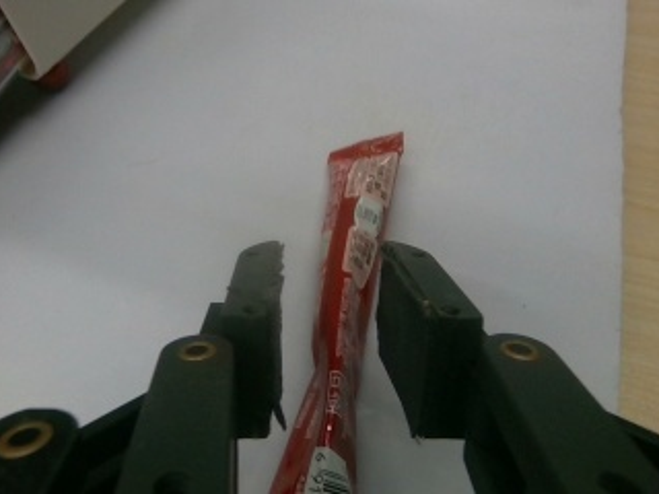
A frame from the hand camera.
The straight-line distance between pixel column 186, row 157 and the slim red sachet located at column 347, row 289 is nine centimetres.
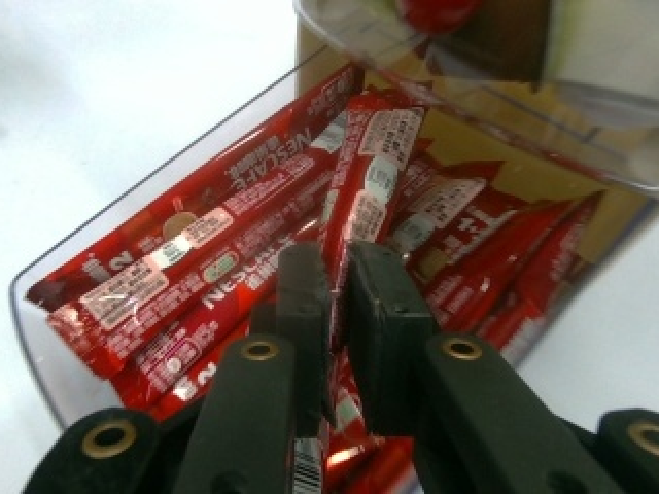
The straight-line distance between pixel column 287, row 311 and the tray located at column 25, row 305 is ten centimetres.
